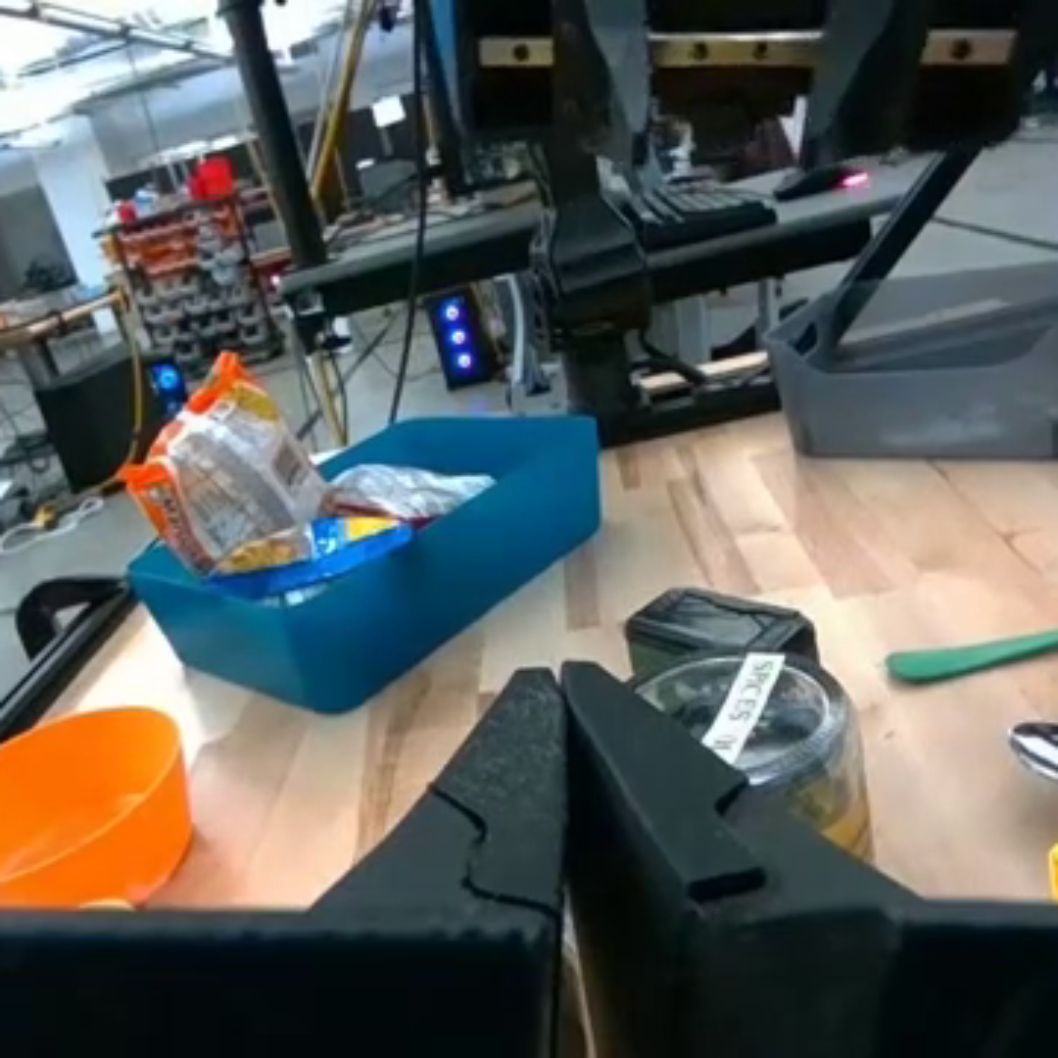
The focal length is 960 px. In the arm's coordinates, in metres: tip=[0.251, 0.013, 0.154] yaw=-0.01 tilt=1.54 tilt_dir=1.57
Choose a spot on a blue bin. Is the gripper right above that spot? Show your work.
Blue bin: at (315, 650)
Going straight down, the gripper lands: below the picture
Gap right in the picture: about -0.125 m
Gap up in the picture: about 0.316 m
Picture right, in the arm's axes = (cos(yaw), sin(yaw)) = (cos(-0.01), sin(-0.01)) = (1.000, -0.010)
Picture up, in the arm's axes = (-sin(yaw), cos(yaw)) = (0.010, 1.000)
Move = gap right * picture right + gap up * picture up = -0.125 * (1.000, -0.010) + 0.316 * (0.010, 1.000) = (-0.122, 0.317) m
New position = tip + move = (0.251, 0.013) + (-0.122, 0.317) = (0.129, 0.330) m
Length of the move = sqrt((-0.122)^2 + 0.317^2) = 0.340 m
Lined up (within 0.02 m)? 0.340 >= 0.02, so no
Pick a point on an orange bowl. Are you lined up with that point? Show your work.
Orange bowl: at (60, 812)
Going straight down, the gripper lands: below the picture
Gap right in the picture: about -0.250 m
Gap up in the picture: about 0.263 m
Picture right, in the arm's axes = (cos(yaw), sin(yaw)) = (cos(-0.01), sin(-0.01)) = (1.000, -0.010)
Picture up, in the arm's axes = (-sin(yaw), cos(yaw)) = (0.010, 1.000)
Move = gap right * picture right + gap up * picture up = -0.250 * (1.000, -0.010) + 0.263 * (0.010, 1.000) = (-0.247, 0.266) m
New position = tip + move = (0.251, 0.013) + (-0.247, 0.266) = (0.004, 0.279) m
Length of the move = sqrt((-0.247)^2 + 0.266^2) = 0.363 m
Lined up (within 0.02 m)? 0.363 >= 0.02, so no
